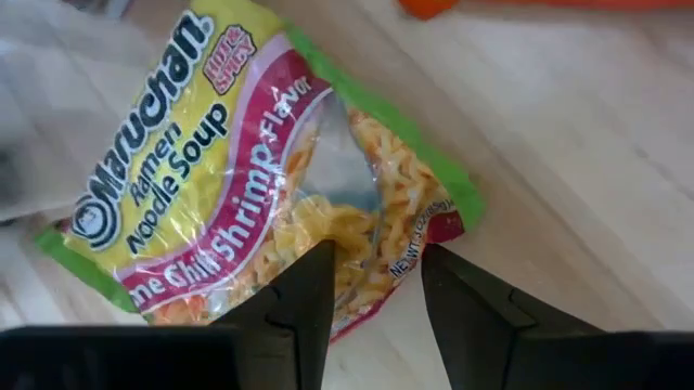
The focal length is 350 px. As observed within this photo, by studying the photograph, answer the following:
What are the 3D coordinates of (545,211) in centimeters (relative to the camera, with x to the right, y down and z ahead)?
(6.6, 0.5, 11.6)

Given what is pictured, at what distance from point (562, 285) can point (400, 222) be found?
0.065m

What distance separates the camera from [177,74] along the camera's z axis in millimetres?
101

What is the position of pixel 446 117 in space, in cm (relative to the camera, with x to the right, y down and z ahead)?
(3.5, -2.8, 12.3)

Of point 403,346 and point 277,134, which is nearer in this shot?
point 277,134

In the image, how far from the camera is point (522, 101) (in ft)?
0.374

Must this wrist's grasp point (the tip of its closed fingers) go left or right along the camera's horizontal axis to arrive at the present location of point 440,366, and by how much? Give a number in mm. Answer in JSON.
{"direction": "right", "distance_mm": 26}

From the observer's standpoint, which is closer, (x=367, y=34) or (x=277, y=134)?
(x=277, y=134)

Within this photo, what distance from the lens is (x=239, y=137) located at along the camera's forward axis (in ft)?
0.321

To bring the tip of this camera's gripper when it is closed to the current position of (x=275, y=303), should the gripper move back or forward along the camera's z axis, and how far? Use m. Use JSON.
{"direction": "back", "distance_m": 0.043}

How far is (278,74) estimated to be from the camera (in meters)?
0.092

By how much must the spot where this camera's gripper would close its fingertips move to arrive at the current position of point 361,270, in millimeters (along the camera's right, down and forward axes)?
(-6, 2, -10)

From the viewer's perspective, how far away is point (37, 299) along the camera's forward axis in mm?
235

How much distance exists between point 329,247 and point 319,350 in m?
0.029

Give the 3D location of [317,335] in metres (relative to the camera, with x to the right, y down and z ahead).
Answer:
(-0.006, 0.030, 0.076)

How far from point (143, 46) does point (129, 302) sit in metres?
0.123

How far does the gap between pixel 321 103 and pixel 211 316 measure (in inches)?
3.01

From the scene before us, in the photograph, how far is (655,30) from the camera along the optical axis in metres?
0.099

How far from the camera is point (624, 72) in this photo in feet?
0.338

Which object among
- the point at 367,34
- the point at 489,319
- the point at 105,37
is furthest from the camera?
the point at 105,37

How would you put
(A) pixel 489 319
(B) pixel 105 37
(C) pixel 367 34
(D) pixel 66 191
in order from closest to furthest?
(A) pixel 489 319 → (C) pixel 367 34 → (B) pixel 105 37 → (D) pixel 66 191

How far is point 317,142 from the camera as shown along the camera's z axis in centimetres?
9.3

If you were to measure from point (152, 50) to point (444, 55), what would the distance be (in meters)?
0.139

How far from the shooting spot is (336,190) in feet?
0.311

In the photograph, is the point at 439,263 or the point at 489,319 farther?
the point at 439,263

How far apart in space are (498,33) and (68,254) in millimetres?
169

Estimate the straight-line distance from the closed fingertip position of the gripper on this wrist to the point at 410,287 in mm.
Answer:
35
